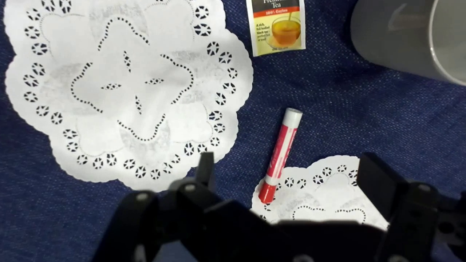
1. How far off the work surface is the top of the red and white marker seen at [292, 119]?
1.9 cm.
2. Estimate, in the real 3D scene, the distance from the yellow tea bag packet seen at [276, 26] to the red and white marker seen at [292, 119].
9.6 cm.
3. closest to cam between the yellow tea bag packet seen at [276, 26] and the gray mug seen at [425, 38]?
The gray mug.
